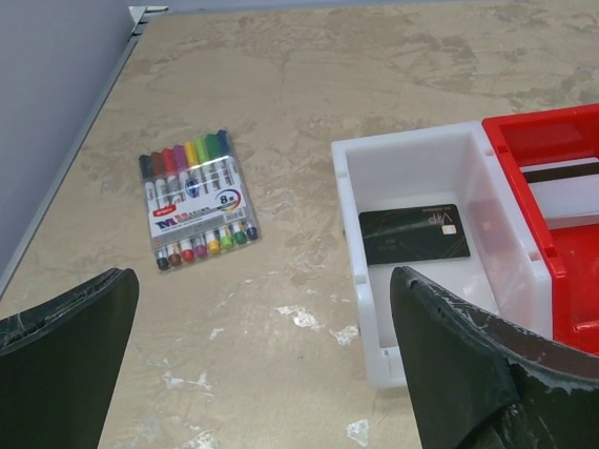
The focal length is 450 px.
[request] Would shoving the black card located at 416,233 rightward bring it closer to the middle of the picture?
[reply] no
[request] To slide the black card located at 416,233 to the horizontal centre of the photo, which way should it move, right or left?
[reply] left
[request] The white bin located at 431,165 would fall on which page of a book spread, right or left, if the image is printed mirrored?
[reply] left
